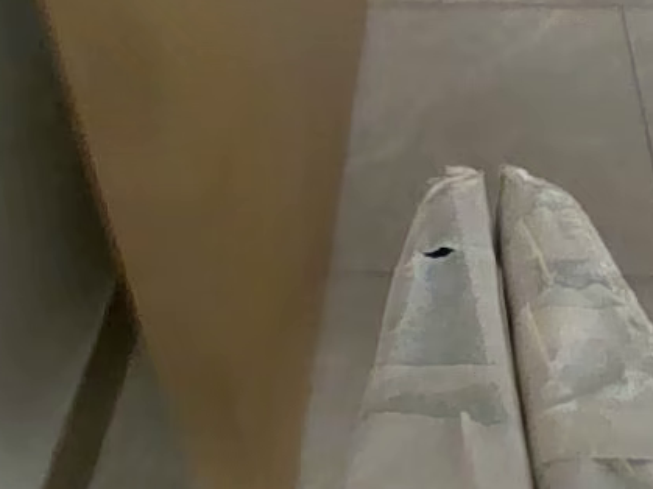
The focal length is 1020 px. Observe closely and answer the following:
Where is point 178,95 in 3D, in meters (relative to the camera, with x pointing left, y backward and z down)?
(0.076, -0.542, -0.078)

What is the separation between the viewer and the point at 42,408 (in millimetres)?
916

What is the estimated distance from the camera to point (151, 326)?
0.657 metres

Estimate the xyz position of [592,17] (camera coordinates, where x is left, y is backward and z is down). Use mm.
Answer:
(-415, -1553, -351)

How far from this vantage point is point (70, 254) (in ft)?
3.219

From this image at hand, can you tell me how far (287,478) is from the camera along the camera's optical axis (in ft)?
3.000

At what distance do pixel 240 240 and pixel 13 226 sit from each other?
0.796 feet

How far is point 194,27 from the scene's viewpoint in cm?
57.4

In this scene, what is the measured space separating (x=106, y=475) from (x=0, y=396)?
19.6 cm

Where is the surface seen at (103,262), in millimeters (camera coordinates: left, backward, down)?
(227, -1069, 19)

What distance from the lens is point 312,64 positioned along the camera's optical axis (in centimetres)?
100.9

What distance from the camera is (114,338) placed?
1.080 m

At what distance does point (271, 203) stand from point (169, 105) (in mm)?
275

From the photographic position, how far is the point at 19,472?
2.846 ft

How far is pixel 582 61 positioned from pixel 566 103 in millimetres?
109

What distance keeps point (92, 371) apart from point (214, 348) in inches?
15.31

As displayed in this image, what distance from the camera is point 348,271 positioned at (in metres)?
1.175
